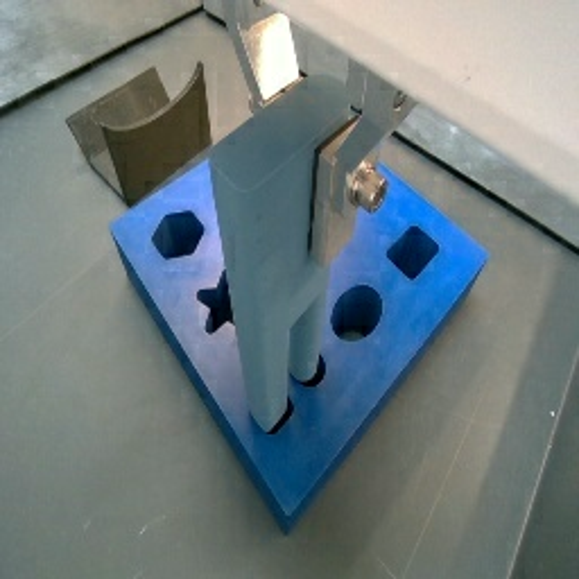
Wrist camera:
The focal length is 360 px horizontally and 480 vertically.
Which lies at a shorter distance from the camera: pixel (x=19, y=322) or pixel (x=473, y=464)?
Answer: pixel (x=473, y=464)
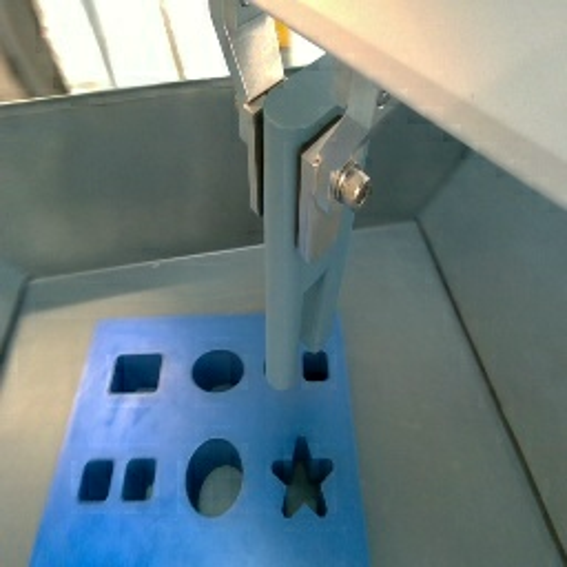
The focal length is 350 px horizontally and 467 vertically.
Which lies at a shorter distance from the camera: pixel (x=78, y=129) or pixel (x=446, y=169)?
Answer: pixel (x=78, y=129)
